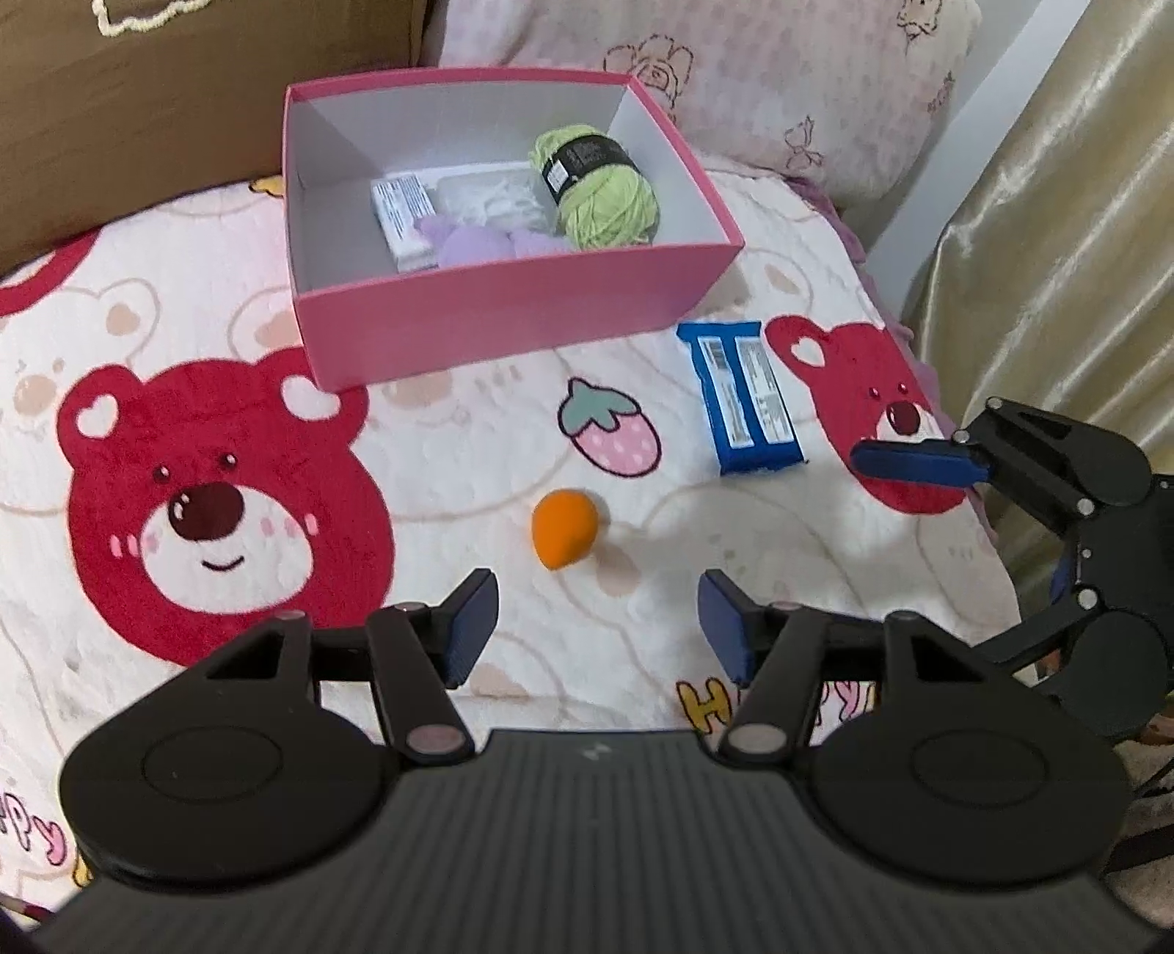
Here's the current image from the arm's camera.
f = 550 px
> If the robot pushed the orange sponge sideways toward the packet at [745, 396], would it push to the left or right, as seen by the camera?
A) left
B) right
B
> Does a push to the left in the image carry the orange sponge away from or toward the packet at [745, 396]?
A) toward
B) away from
B
